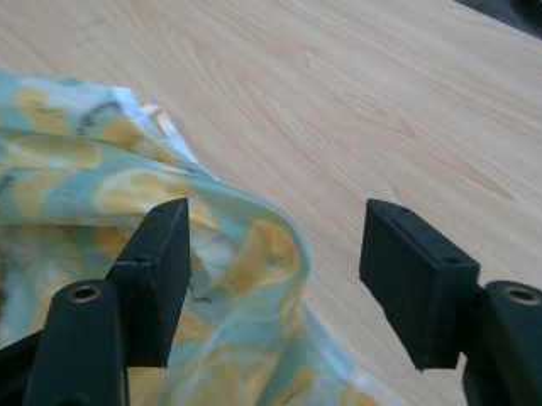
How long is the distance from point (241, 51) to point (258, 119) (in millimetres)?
79

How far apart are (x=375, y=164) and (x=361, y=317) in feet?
0.339

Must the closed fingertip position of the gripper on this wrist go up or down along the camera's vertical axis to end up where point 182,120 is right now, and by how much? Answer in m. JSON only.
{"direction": "up", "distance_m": 0.064}

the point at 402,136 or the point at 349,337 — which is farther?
the point at 402,136

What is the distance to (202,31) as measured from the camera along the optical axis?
0.315m

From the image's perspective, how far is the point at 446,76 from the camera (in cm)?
30.5

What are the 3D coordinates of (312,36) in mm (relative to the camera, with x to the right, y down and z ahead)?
(36, -145, 323)

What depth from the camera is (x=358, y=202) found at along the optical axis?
0.230 m

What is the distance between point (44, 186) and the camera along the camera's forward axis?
6.08 inches

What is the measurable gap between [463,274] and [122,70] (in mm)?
284

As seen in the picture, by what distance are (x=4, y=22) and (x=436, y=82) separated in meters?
0.367

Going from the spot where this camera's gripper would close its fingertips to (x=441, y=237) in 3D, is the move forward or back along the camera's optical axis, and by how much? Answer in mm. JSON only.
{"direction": "back", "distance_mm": 31}

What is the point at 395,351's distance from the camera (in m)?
0.184

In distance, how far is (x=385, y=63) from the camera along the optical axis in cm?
30.9

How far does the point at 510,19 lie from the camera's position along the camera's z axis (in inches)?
56.26

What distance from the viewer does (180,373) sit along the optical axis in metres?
0.157

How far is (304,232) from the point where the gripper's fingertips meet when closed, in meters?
0.104

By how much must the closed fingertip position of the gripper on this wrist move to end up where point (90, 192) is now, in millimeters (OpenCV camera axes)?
(-77, -11, 38)

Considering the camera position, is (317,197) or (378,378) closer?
(378,378)

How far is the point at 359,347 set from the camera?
0.600ft

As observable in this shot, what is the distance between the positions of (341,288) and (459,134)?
0.153 m

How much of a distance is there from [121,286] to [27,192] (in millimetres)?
118

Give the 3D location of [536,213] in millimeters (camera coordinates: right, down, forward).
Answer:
(163, 7, 237)

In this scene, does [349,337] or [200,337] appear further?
[349,337]

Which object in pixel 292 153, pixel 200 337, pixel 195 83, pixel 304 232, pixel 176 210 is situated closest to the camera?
pixel 176 210

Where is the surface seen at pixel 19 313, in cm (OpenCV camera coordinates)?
(-12.4, 5.5, 17.2)

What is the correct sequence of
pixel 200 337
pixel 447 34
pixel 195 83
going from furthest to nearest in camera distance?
pixel 447 34, pixel 195 83, pixel 200 337
